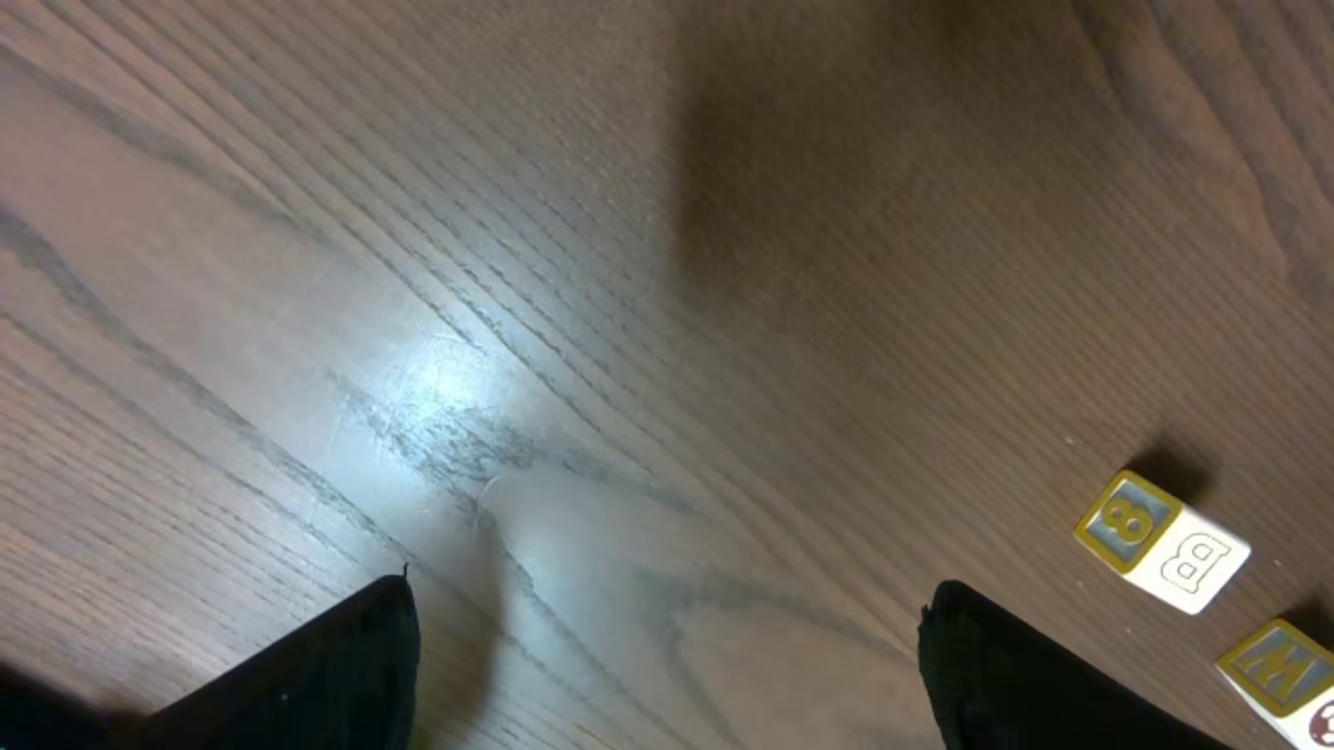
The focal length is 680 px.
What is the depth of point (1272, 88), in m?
0.203
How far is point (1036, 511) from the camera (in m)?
0.238
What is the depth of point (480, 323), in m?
0.212
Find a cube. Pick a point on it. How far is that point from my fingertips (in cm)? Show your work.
Where the fingertips would meet: pixel (665, 616), depth ≈ 9.5 cm
Cube: pixel (1170, 551), depth ≈ 20.9 cm
Ahead = object depth - fingertip depth = 20.9 - 9.5 = 11.4 cm
Right of the fingertips ≈ 15.7 cm
Down from the fingertips ≈ 2.1 cm
Straight-line distance = sqrt(ahead^2 + right^2 + down^2) = sqrt(11.4^2 + 15.7^2 + 2.1^2) = 19.5 cm
